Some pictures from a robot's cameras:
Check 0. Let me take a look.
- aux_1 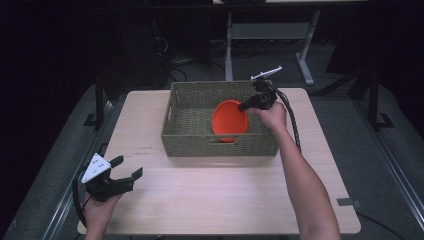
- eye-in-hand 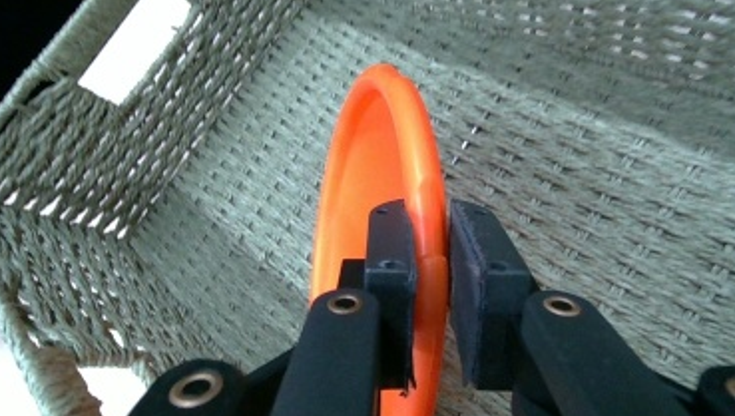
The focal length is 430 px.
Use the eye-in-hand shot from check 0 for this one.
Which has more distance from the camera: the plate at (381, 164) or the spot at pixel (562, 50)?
the spot at pixel (562, 50)
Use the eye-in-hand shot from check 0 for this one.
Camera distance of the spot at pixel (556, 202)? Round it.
approx. 8 inches
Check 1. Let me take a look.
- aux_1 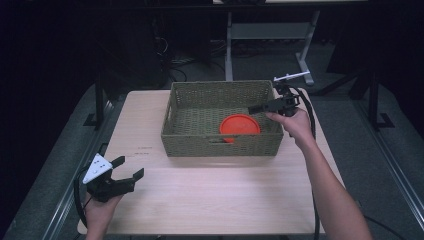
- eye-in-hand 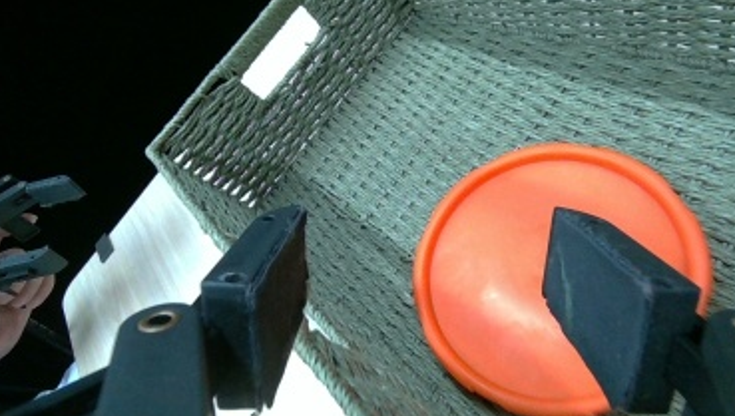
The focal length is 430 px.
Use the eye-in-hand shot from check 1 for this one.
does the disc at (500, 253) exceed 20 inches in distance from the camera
nope
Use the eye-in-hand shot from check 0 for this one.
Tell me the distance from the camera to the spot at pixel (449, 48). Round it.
approx. 10 inches
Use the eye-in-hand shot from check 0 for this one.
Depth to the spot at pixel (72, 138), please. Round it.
approx. 10 inches
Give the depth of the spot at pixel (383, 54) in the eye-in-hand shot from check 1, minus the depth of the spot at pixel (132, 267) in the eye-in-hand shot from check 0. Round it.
5 inches
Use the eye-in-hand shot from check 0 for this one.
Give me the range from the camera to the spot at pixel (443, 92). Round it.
approx. 10 inches
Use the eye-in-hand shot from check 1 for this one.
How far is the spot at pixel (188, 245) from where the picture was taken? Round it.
approx. 18 inches
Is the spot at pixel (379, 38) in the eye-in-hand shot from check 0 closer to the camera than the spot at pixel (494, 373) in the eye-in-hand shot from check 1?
nope
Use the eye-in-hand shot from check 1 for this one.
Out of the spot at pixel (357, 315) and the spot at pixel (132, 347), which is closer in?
the spot at pixel (132, 347)
